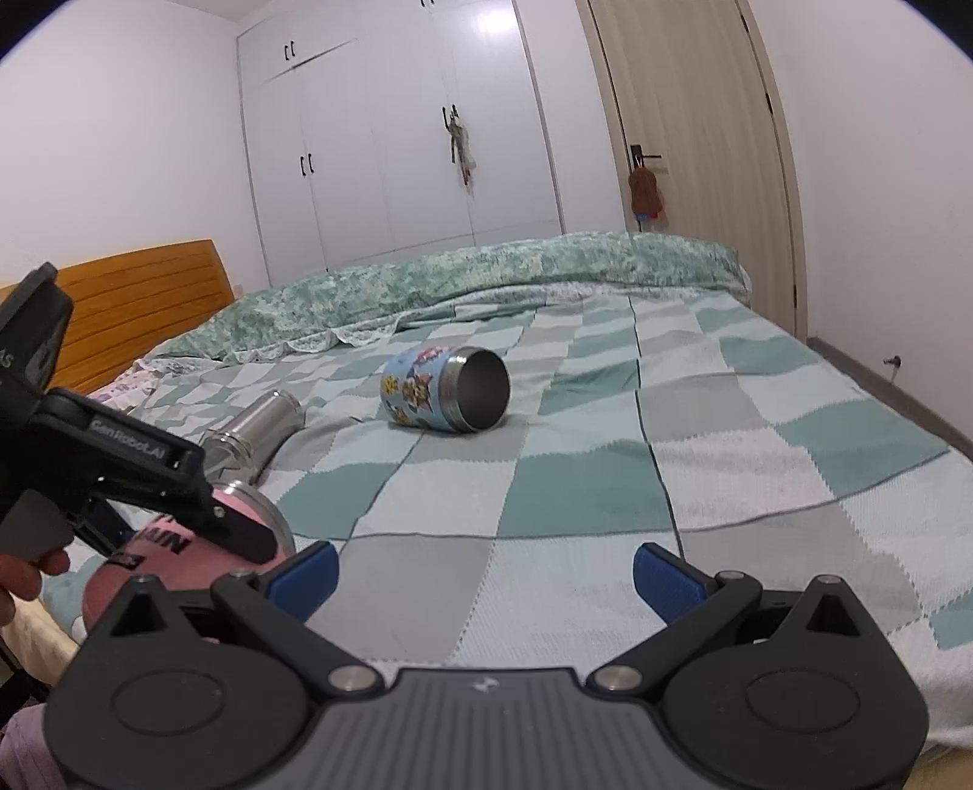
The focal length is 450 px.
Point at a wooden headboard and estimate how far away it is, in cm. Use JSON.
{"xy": [133, 304], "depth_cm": 135.8}
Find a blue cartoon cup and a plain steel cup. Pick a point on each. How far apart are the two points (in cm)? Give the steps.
Blue cartoon cup: pixel (446, 389), depth ≈ 37.8 cm
Plain steel cup: pixel (255, 435), depth ≈ 39.1 cm
Gap across the image ≈ 19.1 cm
Depth gap = 39.1 - 37.8 = 1.3 cm
Straight-line distance = √(gap across the image² + depth gap²) = √(19.1² + 1.3²) = 19.1 cm
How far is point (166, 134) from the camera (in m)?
1.431
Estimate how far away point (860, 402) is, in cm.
25.6
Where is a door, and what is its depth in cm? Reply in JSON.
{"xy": [688, 152], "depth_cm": 162.8}
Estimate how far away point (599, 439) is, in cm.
33.3
